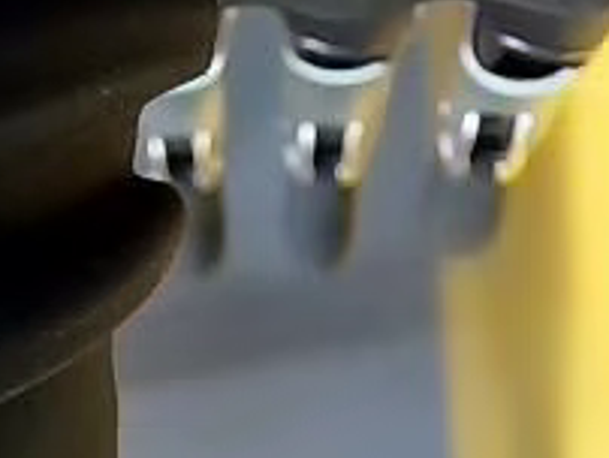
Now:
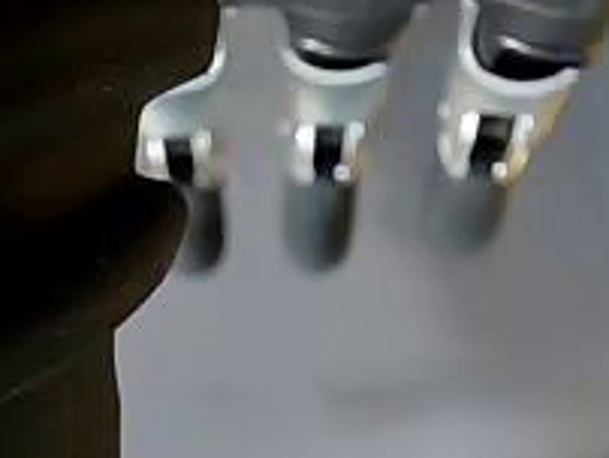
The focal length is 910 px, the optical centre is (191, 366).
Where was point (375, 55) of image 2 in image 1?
on the gripper
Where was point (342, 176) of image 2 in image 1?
on the gripper
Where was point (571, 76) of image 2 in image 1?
on the gripper
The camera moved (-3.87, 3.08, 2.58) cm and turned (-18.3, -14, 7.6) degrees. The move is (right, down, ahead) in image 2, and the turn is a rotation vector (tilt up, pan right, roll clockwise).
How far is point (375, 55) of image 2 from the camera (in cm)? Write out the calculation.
In image 1: it moves with the camera, so can't triangulate
Estimated depth ≈ 16.2 cm
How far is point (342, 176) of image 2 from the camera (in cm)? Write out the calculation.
In image 1: it moves with the camera, so can't triangulate
Estimated depth ≈ 18.6 cm
